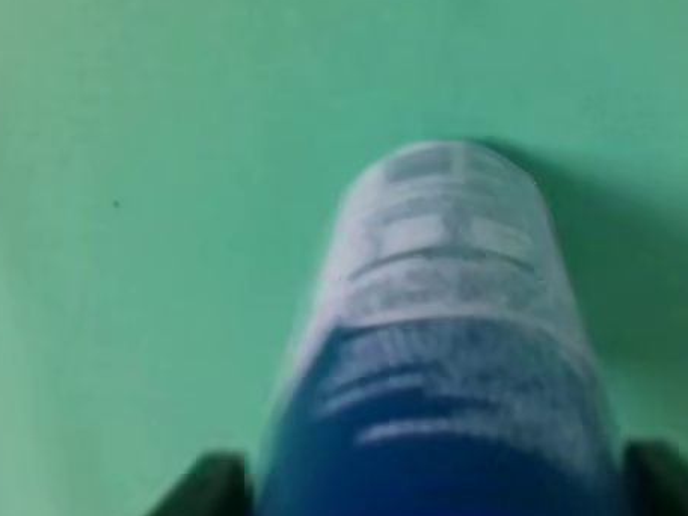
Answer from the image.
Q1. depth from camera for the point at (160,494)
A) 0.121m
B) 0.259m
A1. B

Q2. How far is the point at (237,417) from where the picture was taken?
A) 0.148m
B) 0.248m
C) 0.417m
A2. B

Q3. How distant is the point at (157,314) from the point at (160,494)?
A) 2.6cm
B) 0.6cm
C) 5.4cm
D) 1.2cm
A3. C

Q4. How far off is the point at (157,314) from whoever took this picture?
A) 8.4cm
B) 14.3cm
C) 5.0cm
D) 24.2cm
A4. D

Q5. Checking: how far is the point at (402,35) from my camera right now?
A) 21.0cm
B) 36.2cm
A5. A

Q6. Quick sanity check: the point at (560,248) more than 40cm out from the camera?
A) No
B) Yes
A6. A

